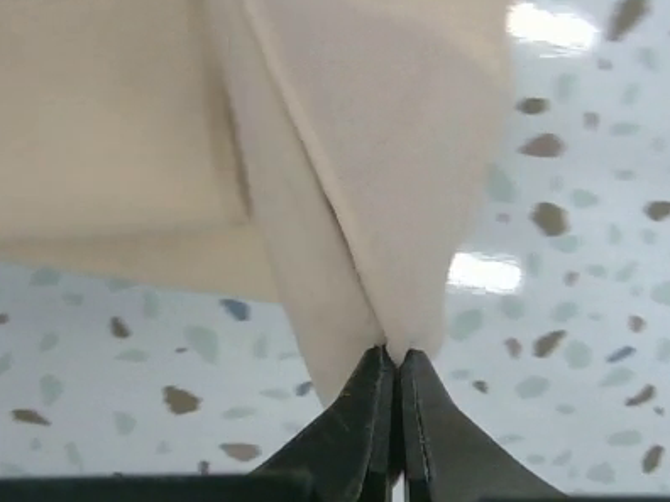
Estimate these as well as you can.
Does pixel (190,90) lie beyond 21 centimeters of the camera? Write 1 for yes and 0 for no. 1
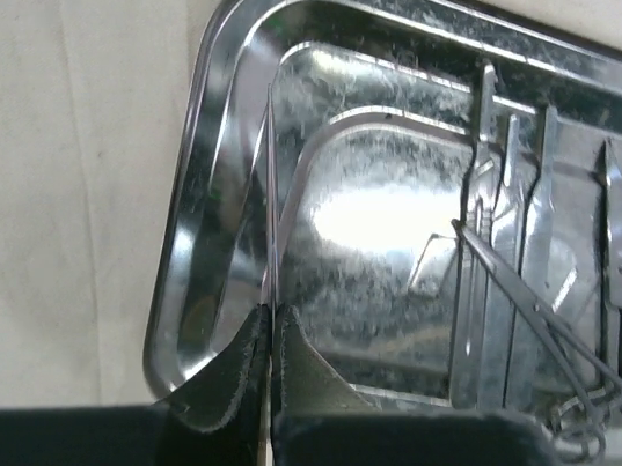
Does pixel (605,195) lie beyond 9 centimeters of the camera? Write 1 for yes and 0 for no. 1
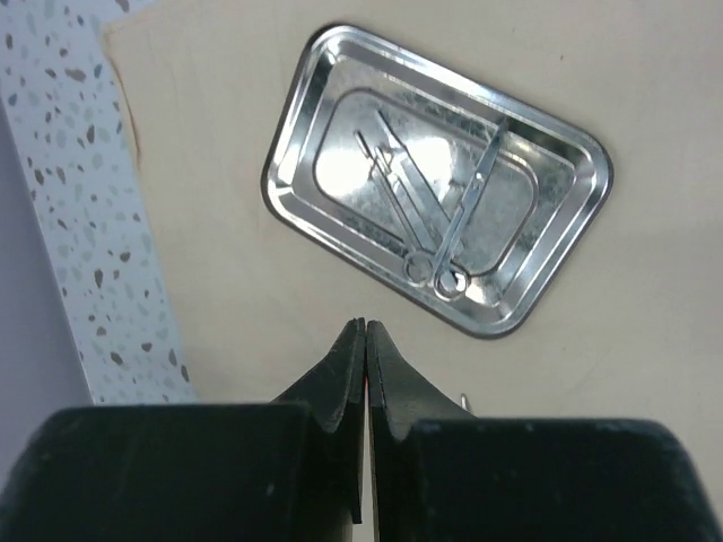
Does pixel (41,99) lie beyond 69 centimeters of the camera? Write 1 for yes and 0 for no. 0
